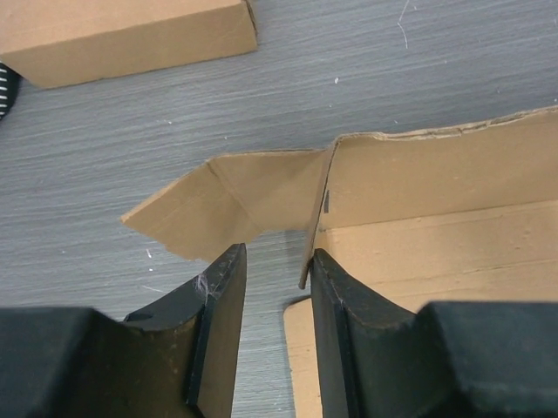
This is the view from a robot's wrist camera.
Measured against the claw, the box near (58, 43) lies left.
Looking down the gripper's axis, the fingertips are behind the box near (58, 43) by 251 millimetres.
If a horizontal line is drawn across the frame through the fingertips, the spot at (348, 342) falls below it.
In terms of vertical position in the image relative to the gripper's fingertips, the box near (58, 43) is further up.
